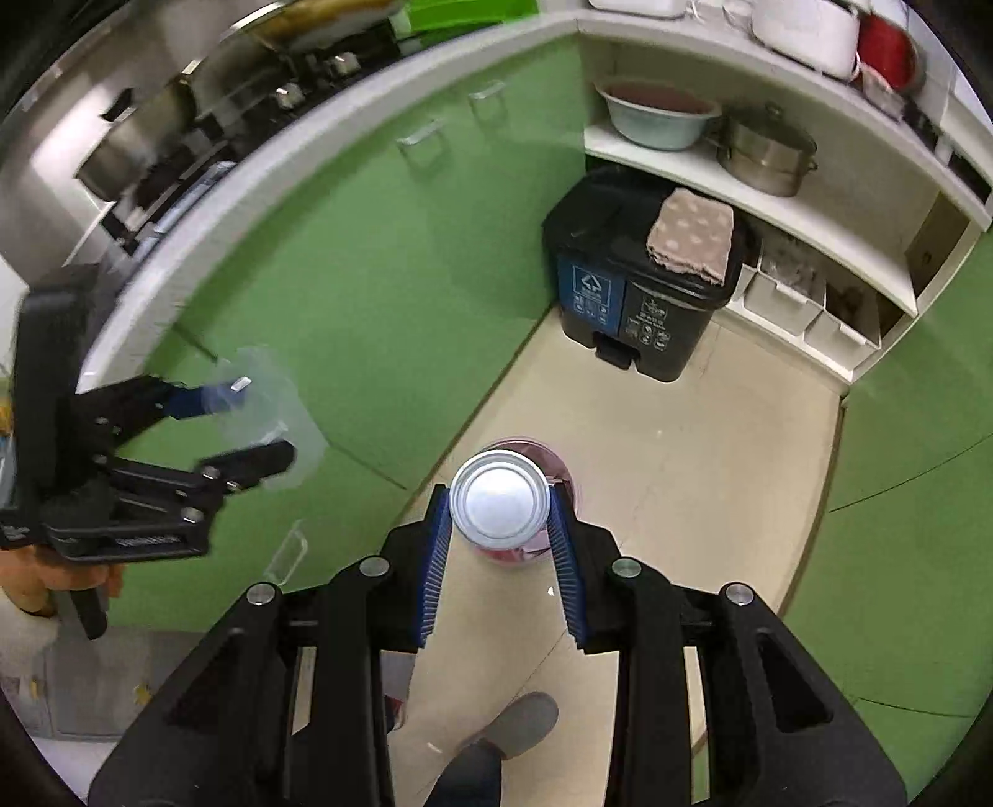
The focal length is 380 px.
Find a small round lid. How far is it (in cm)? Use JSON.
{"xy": [501, 500], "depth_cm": 12.0}
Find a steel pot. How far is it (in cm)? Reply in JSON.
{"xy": [763, 149], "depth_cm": 54.1}
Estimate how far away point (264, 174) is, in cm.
24.7
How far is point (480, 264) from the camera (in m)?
0.64
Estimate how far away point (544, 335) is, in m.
1.05
